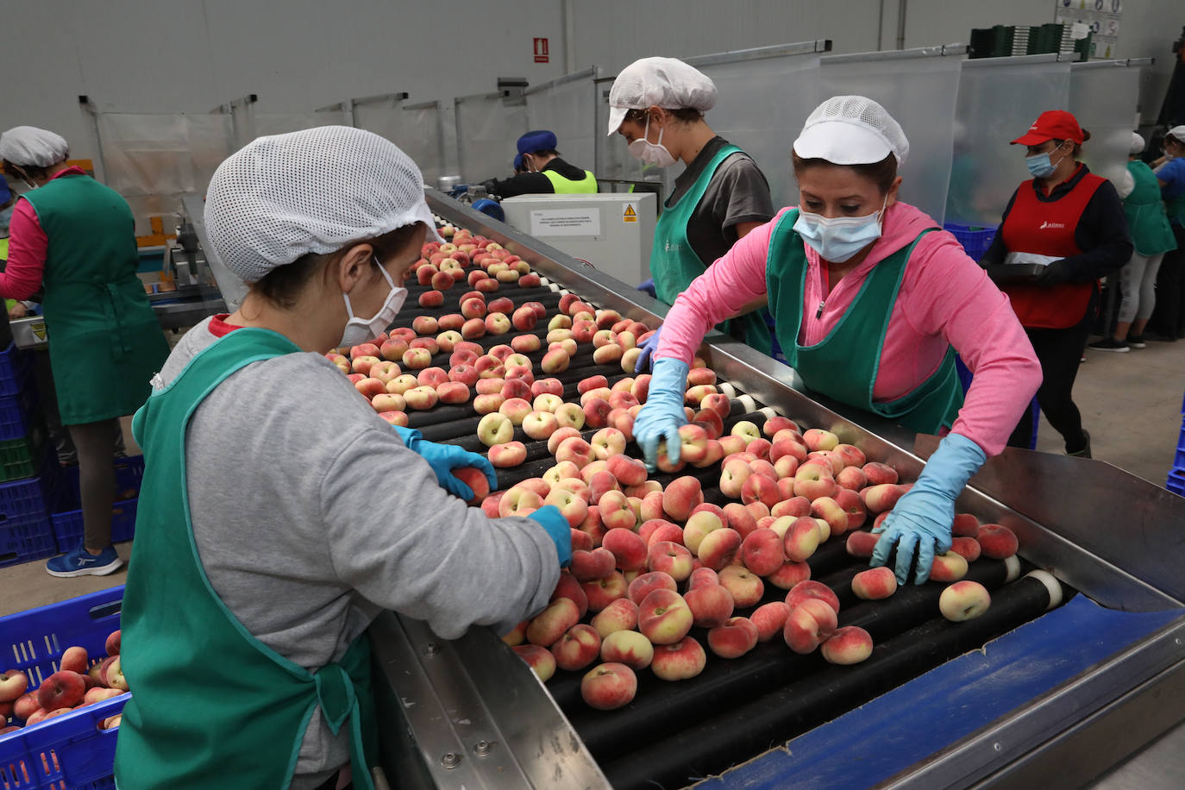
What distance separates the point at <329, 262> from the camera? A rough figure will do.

4 feet

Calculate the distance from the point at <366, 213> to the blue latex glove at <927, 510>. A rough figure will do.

3 feet

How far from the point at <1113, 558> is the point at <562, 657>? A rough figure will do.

3 feet

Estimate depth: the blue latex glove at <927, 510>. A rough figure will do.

5 feet

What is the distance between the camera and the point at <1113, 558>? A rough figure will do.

5 feet

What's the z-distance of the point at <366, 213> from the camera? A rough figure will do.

4 feet

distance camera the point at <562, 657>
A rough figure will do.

4 feet

